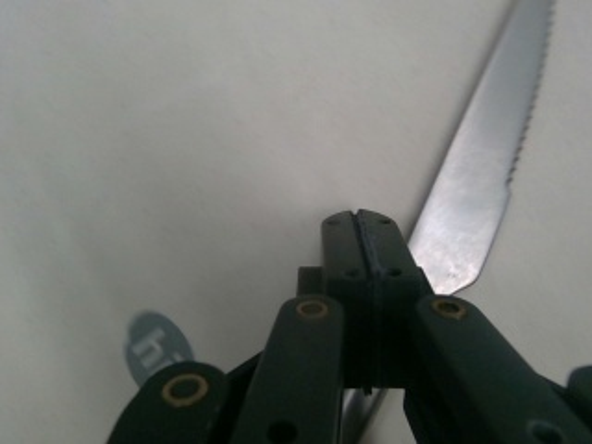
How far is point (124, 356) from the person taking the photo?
0.115m

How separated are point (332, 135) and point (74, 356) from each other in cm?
9.6

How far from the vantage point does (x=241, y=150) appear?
0.380 ft

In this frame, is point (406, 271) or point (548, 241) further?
point (548, 241)

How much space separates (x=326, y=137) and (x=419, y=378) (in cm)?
6.9

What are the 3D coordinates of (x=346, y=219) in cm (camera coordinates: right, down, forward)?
(1.4, -0.1, 10.6)

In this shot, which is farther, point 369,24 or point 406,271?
point 369,24

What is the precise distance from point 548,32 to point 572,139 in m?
0.031

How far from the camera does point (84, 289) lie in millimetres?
118

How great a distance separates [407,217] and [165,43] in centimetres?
8.7

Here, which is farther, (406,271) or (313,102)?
(313,102)

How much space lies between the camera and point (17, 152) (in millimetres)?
124

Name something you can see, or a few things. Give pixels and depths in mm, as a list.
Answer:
- knife (483, 176): 107 mm

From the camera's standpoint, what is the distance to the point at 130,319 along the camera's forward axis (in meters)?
0.116

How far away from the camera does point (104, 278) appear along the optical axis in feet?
0.386

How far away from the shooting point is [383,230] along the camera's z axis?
8.9 centimetres

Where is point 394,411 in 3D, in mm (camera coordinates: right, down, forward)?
(23, 44, 91)

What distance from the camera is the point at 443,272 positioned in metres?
0.102
